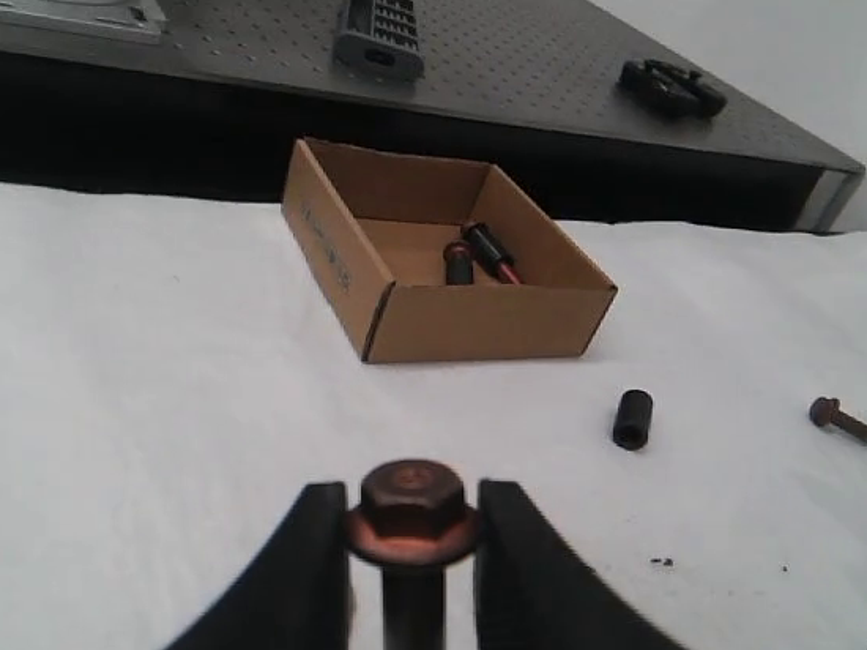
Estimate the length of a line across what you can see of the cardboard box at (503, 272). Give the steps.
Physical size: about 18.3 cm
Endpoints: (300, 245), (614, 288)
Size in pixels = sqrt((614 - 300)^2 + (288 - 245)^2) = 317 px
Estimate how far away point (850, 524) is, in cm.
41.1
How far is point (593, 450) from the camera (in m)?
0.397
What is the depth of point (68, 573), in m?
0.260
